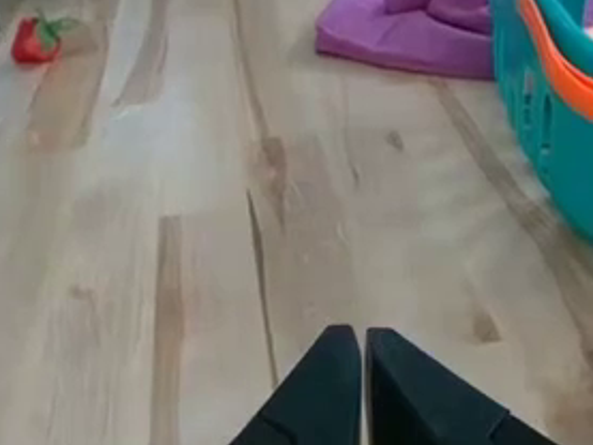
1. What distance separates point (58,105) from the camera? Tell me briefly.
From the lens, point (58,105) is about 0.452 m away.
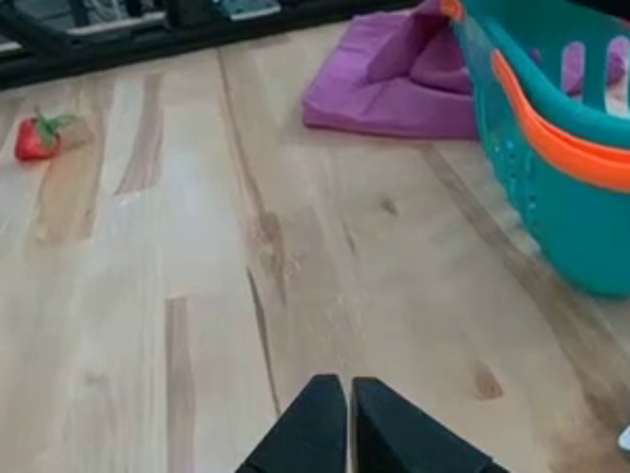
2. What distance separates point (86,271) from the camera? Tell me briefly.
From the lens, point (86,271) is about 0.376 m away.
